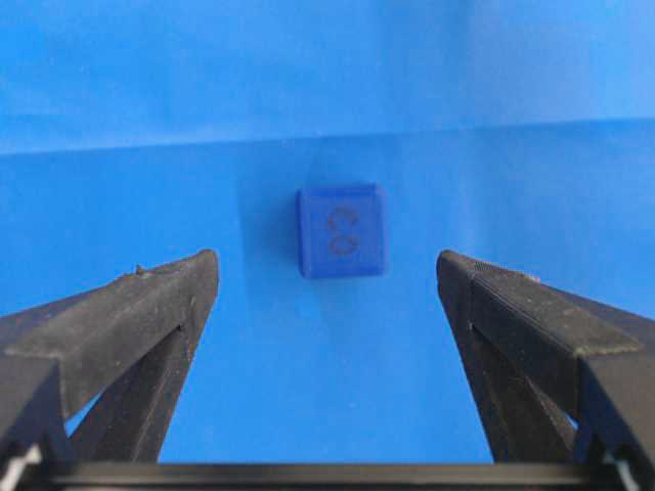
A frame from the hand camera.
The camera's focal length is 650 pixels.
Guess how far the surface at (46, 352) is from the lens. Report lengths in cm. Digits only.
9.4

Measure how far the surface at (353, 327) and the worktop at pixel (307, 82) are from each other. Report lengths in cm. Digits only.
12.5

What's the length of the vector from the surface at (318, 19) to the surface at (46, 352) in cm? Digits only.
25.8

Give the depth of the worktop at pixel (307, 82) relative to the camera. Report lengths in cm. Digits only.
32.0

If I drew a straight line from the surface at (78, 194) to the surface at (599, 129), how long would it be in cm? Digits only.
26.2

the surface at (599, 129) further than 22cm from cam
yes

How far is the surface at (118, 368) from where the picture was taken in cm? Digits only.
10.7

